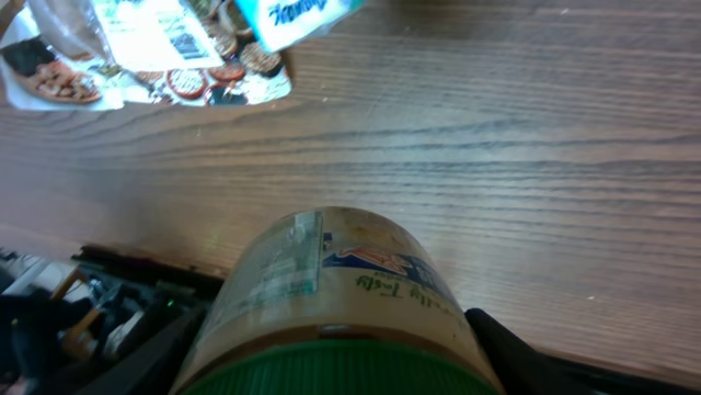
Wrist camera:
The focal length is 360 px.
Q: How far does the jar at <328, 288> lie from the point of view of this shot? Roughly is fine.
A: Maybe 7 centimetres.
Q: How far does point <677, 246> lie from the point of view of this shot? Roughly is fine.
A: Maybe 18 centimetres.
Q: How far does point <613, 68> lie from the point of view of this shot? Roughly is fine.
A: Maybe 14 centimetres.
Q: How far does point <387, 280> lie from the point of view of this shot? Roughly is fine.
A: Maybe 7 centimetres.
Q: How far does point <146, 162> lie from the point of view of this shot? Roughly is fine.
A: Maybe 27 centimetres.
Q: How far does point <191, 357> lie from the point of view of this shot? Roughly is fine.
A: Maybe 7 centimetres.
